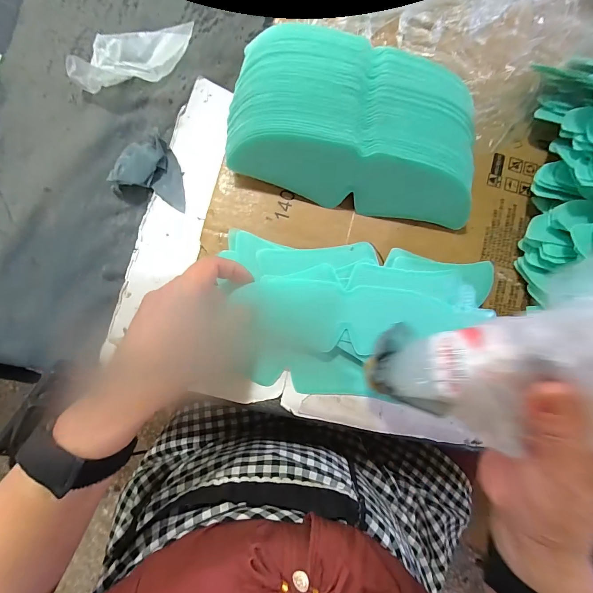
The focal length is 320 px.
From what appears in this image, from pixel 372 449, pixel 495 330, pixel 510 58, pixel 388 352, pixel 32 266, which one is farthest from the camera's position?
pixel 372 449

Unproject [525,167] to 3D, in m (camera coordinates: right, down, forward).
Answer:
(0.251, -0.142, 0.347)

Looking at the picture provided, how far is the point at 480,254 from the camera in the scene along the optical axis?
0.336 metres

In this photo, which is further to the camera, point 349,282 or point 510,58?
point 510,58

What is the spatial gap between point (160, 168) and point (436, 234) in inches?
11.24

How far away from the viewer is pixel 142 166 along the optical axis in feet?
0.987

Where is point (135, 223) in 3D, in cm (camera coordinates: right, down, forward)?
(-15.6, -7.1, 30.7)

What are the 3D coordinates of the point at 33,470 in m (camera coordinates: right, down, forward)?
(-0.155, 0.102, 0.187)

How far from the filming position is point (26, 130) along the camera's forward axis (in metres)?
0.299

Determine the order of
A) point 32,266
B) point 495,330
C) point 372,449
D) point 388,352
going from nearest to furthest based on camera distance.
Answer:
point 495,330
point 388,352
point 32,266
point 372,449

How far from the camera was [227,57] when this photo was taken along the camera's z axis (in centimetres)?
33.4

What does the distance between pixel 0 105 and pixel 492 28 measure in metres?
0.512

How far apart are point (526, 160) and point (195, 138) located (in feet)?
1.166

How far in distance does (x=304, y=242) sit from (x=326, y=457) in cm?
25.1

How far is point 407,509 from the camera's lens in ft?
1.343

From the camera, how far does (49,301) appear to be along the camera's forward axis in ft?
0.968

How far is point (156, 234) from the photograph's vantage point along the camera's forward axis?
0.309 m

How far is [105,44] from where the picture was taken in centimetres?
31.4

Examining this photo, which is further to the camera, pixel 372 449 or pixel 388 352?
pixel 372 449

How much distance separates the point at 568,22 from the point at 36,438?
2.093 ft

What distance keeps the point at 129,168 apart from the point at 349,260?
0.225 m

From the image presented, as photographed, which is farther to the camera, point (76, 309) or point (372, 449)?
point (372, 449)

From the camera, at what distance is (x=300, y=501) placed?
0.997 feet
